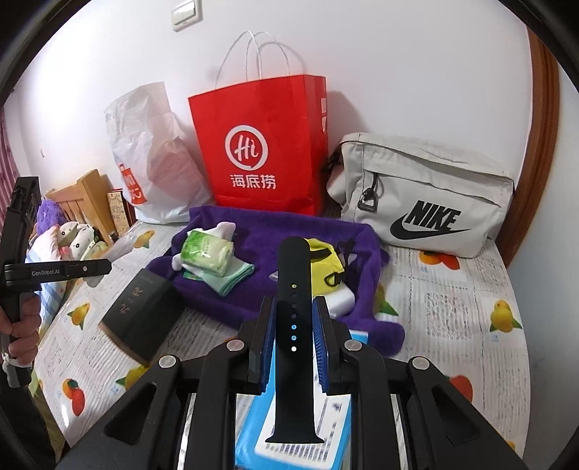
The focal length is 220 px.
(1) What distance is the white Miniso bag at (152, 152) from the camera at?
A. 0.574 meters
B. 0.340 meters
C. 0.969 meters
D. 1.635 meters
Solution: B
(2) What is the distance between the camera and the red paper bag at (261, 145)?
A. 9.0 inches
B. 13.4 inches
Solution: B
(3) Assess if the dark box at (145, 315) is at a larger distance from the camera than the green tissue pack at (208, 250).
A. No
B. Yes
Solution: A
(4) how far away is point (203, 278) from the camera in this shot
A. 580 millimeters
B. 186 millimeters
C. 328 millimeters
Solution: C
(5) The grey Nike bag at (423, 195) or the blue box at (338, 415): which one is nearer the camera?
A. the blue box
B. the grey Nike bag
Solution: A
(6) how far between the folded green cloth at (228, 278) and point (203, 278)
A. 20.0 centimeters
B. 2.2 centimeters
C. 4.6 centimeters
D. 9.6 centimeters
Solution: C
